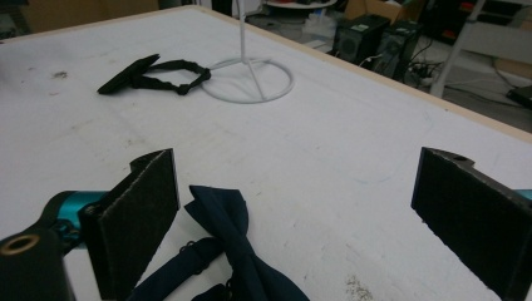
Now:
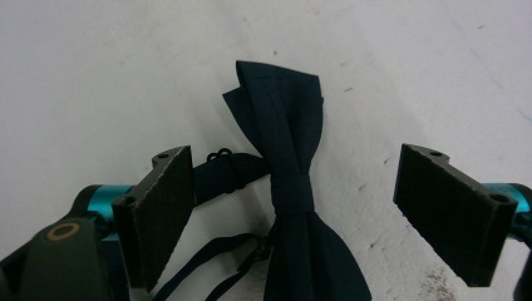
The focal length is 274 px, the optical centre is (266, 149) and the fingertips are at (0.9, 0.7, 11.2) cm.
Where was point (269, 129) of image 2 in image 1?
[215, 219]
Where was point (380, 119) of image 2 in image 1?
[283, 203]
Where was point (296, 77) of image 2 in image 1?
[226, 191]
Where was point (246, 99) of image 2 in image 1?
[199, 204]
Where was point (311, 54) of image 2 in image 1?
[232, 181]
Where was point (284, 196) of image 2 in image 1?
[234, 251]
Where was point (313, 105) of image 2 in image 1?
[239, 203]
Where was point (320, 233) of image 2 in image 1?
[264, 269]
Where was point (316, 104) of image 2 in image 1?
[241, 202]
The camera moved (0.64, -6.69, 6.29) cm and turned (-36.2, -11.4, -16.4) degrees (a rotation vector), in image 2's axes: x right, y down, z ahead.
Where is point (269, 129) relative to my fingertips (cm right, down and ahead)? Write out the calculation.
Match in image 1: (215, 219)
Lens distortion: small
Corrected for the turn = (215, 219) rotated by (36.2, 11.4, 16.4) degrees = (278, 31)
Parallax in y = 31 - 129 = -98 px
Pixels from centre = 31 - 149 = -118 px
Depth = (focal length * move down - pixels from centre * move ahead) / parallax = (274 * (-6.69) - (-118) * 6.29) / (-98) = (-1833.06 - (-742.22)) / (-98) = -1090.84 / (-98) = 11.1 cm
Right of the camera = (x - centre x) * depth / focal length = (269 - 266) * 11.1 / 274 = 0.1 cm
Down from the camera = (y - centre y) * depth / focal length = (129 - 149) * 11.1 / 274 = -0.8 cm
Offset = (right, down, depth) - fingertips = (0.1, -0.8, 11.1) - (0.9, 0.7, 11.2) = (-0.8, -1.5, -0.1) cm
Is that point where the fingertips would close? maybe
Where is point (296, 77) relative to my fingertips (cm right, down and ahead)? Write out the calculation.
Match in image 1: (226, 191)
Lens distortion: small
Corrected for the turn = (226, 191) rotated by (36.2, 11.4, 16.4) degrees = (297, 2)
Parallax in y = 2 - 77 = -75 px
Pixels from centre = 2 - 149 = -147 px
Depth = (focal length * move down - pixels from centre * move ahead) / parallax = (274 * (-6.69) - (-147) * 6.29) / (-75) = (-1833.06 - (-924.63)) / (-75) = -908.43 / (-75) = 12.1 cm
Right of the camera = (x - centre x) * depth / focal length = (296 - 266) * 12.1 / 274 = 1.3 cm
Down from the camera = (y - centre y) * depth / focal length = (77 - 149) * 12.1 / 274 = -3.2 cm
Offset = (right, down, depth) - fingertips = (1.3, -3.2, 12.1) - (0.9, 0.7, 11.2) = (0.4, -3.9, 0.9) cm
Is that point where the fingertips would close? no
